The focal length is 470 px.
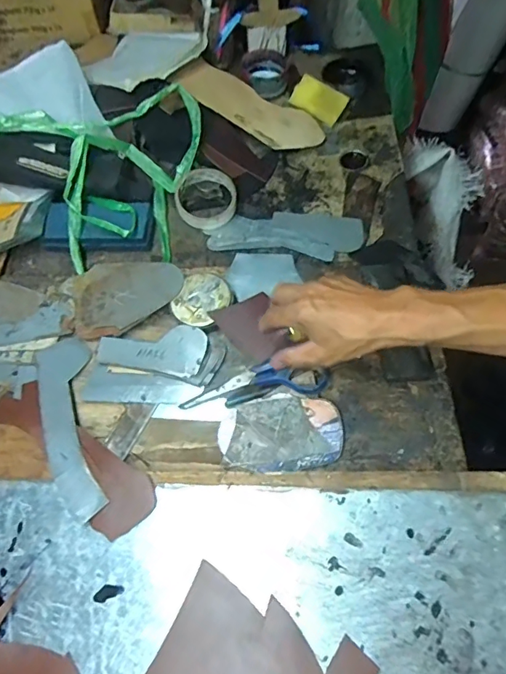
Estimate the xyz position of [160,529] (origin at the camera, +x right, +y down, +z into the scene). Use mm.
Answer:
(-90, 188, 457)

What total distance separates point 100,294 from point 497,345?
0.46m

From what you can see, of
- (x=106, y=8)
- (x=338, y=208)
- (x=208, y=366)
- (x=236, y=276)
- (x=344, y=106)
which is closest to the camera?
(x=208, y=366)

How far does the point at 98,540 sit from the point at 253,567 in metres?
0.15

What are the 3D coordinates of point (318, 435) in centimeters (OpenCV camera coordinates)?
(7.0, 10.5, 50.1)

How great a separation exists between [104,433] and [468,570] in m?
0.39

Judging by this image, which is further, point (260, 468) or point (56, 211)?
point (56, 211)

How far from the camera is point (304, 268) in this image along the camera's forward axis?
0.61 meters

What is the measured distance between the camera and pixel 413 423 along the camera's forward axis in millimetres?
506

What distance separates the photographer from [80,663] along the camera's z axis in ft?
1.36

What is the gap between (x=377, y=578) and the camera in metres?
0.42

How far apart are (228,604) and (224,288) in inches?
13.26

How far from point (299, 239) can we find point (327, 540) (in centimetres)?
38.9

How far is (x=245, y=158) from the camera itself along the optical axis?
2.350 feet

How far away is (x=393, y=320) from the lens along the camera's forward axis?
41.0 cm

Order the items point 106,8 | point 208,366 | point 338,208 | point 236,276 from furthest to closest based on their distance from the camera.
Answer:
point 106,8 → point 338,208 → point 236,276 → point 208,366

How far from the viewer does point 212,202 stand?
68.1 cm

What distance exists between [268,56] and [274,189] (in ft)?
0.85

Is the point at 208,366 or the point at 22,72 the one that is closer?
the point at 208,366

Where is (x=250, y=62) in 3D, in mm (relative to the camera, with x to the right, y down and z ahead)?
(-4, -456, 777)

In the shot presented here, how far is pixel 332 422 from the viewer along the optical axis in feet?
1.65

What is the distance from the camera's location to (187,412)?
53.0 cm
